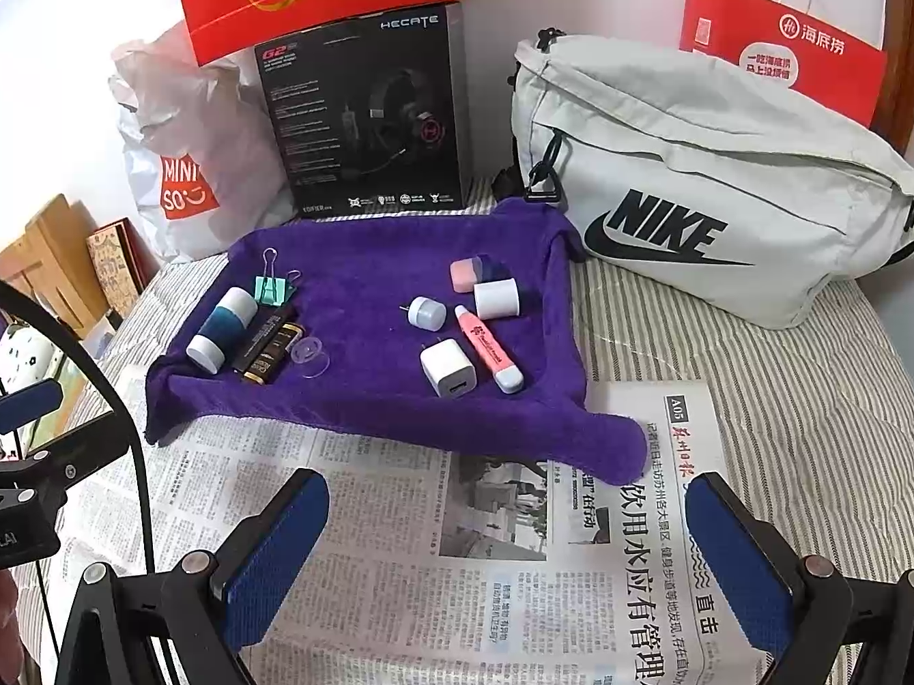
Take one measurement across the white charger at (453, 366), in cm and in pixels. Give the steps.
True size ≈ 2.9 cm
Endpoints: (428, 381), (468, 358)
Apparent size = √((468 - 428)² + (381 - 358)²) = 46 px
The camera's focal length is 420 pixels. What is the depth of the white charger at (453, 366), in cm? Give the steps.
Depth = focal length × true size / apparent size = 420 × 2.9 / 46 = 26.5 cm
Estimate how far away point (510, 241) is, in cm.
36.9
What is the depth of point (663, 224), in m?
0.301
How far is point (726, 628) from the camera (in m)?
0.170
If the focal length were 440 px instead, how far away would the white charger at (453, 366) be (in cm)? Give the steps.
Depth = focal length × true size / apparent size = 440 × 2.9 / 46 = 27.7 cm
